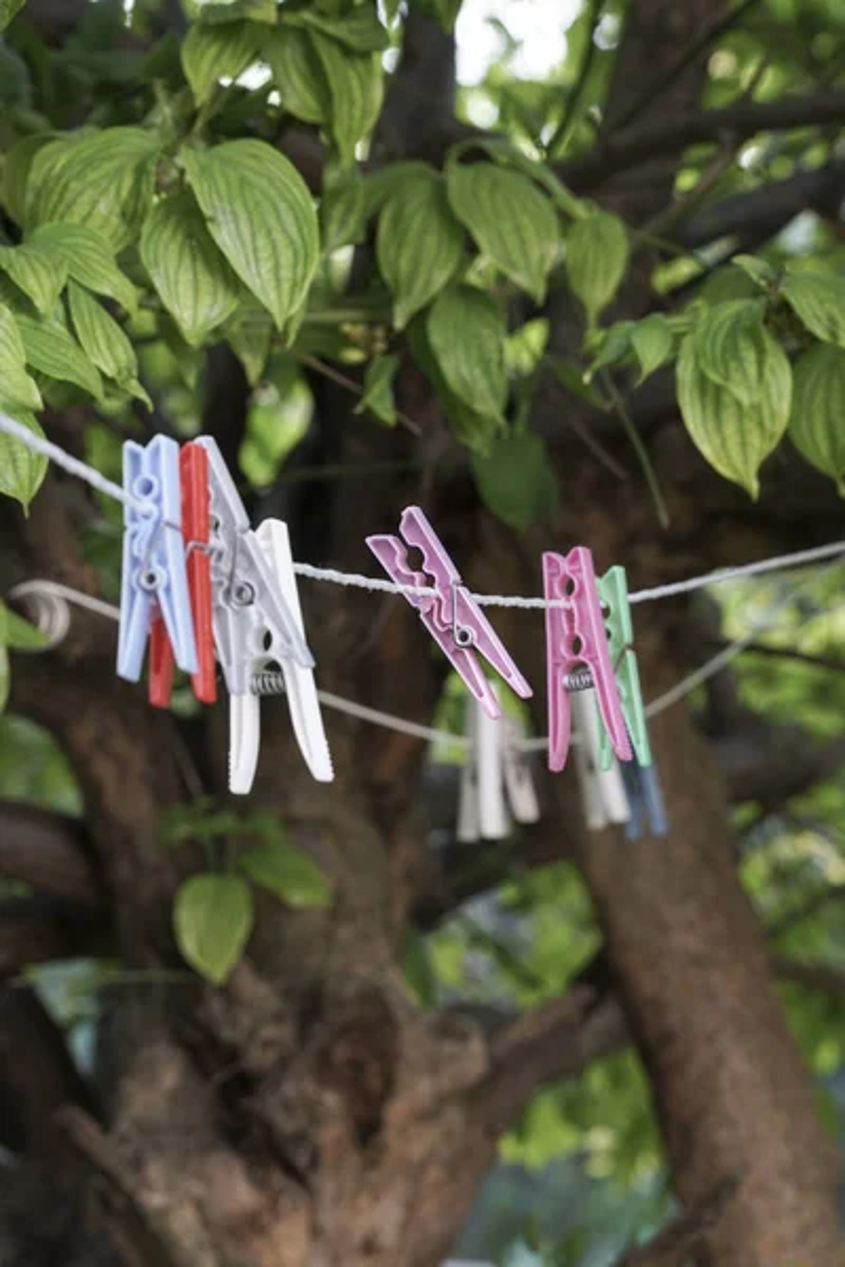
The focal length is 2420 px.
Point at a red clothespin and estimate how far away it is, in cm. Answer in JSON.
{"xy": [195, 585], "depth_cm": 68.9}
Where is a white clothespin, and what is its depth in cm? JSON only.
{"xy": [495, 780], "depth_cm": 99.5}
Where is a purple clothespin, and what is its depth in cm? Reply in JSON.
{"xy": [153, 558], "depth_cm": 68.0}
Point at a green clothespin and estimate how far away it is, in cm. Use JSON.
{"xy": [624, 666], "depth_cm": 78.5}
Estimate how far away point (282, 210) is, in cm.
73.7
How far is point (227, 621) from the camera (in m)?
0.720
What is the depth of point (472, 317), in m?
0.849
